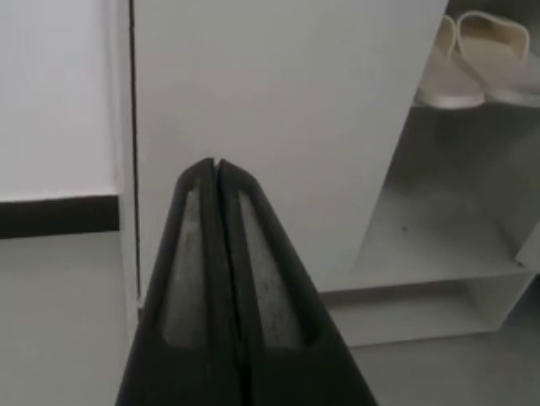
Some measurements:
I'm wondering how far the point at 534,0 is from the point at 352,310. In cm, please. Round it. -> 50 cm
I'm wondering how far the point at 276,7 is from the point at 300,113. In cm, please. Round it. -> 11 cm
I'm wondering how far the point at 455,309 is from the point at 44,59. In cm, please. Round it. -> 74 cm
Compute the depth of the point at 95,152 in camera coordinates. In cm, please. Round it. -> 87 cm
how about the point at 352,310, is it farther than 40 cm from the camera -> yes
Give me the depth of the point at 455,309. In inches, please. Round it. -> 37 in
